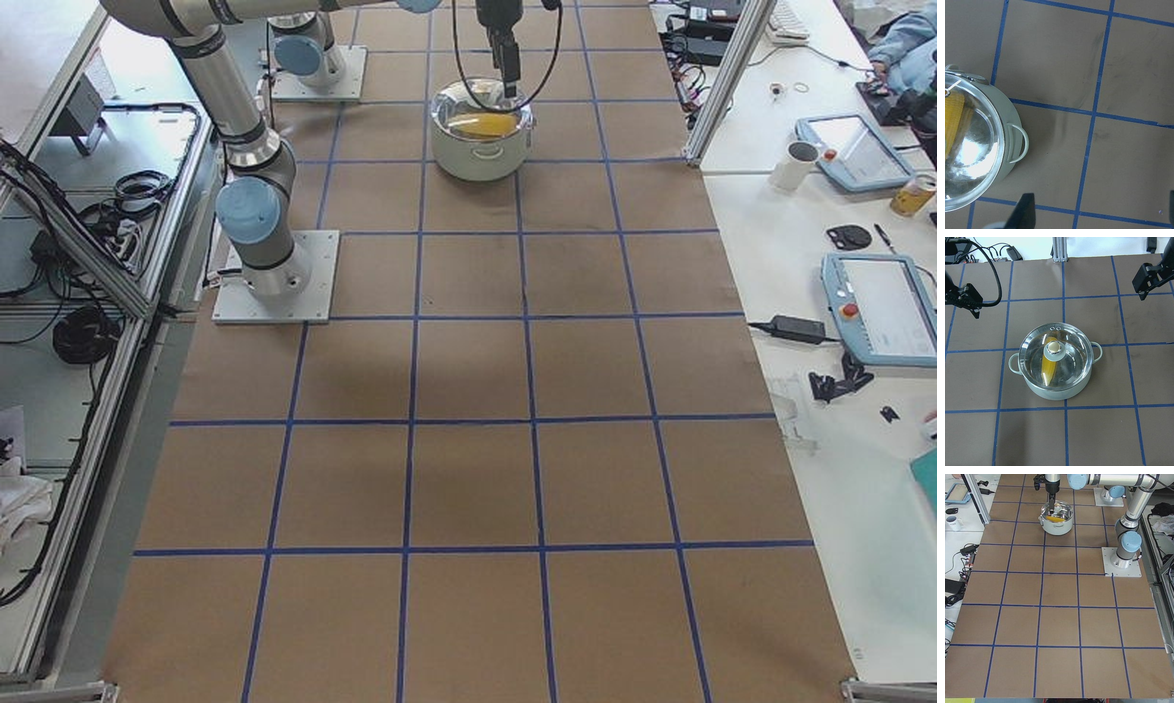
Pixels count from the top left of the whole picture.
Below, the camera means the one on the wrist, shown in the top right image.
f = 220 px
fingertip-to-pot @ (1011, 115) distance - 32.6 centimetres.
